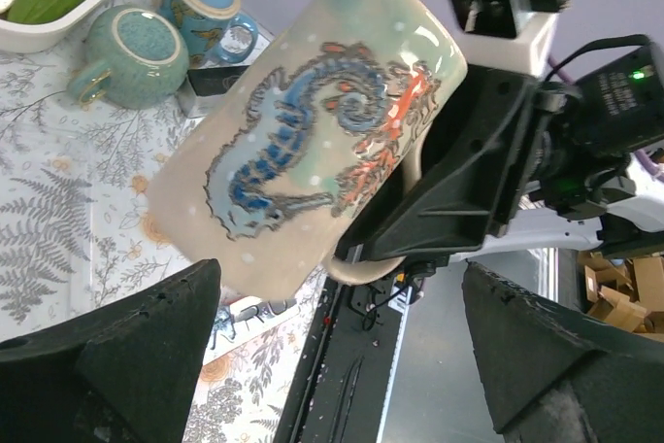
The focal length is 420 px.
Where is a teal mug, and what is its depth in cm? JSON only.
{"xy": [134, 73], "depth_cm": 45.3}
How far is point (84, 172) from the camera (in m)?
0.464
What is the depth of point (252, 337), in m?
0.480
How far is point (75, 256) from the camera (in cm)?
43.4
